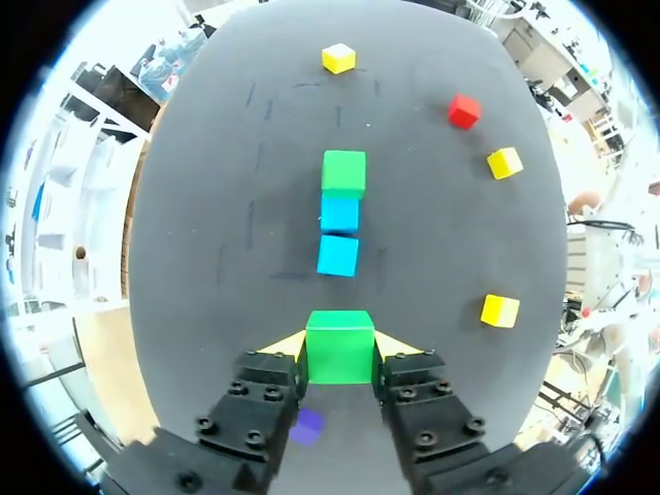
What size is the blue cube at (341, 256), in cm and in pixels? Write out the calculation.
Physical span: about 3.1 cm
Edge pixels: (319, 253), (356, 258)
Span in pixels = sqrt((356 - 319)^2 + (258 - 253)^2) = 37 px
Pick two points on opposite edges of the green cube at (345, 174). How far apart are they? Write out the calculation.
Physical span: about 3.1 cm
Edge pixels: (322, 174), (365, 174)
Span in pixels = 365 - 322 = 43 px
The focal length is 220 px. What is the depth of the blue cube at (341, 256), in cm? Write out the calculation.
Distance from the camera = focal length * physical span / span in pixels = 220 * 3.1 / 37 = 18.4 cm
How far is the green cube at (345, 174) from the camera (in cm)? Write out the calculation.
Distance from the camera = focal length * physical span / span in pixels = 220 * 3.1 / 43 = 15.9 cm
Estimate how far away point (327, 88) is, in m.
0.213
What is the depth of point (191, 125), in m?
0.211
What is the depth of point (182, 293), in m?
0.202
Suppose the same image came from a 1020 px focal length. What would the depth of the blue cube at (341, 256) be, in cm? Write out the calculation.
Distance from the camera = focal length * physical span / span in pixels = 1020 * 3.1 / 37 = 85.5 cm
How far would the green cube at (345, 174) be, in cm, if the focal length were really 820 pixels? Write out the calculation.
Distance from the camera = focal length * physical span / span in pixels = 820 * 3.1 / 43 = 59.1 cm
